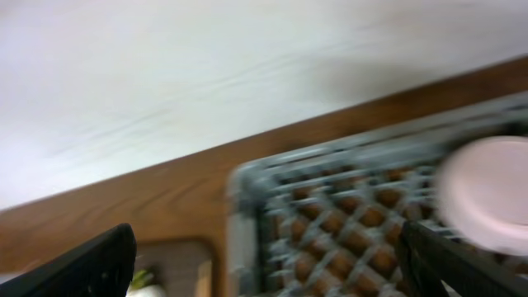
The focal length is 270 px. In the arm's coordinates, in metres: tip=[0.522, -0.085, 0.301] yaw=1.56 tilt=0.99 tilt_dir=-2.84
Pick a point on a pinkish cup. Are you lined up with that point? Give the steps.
Pinkish cup: at (487, 194)
Spot straight below the gripper: (362, 277)
Gap right in the image ≈ 0.131 m
Gap up in the image ≈ 0.065 m
Image right, in the arm's axes = (cos(yaw), sin(yaw)) = (cos(1.56), sin(1.56)) = (0.011, 1.000)
Image up, in the arm's axes = (-sin(yaw), cos(yaw)) = (-1.000, 0.011)
Move = gap right × image right + gap up × image up = 0.131 × (0.011, 1.000) + 0.065 × (-1.000, 0.011) = (-0.064, 0.132) m
Goal = tip + move = (0.522, -0.085) + (-0.064, 0.132) = (0.458, 0.047) m
Length of the move = √((-0.064)² + 0.132²) = 0.147 m
Lined up (within 0.02 m)? 0.147 ≥ 0.02, so no
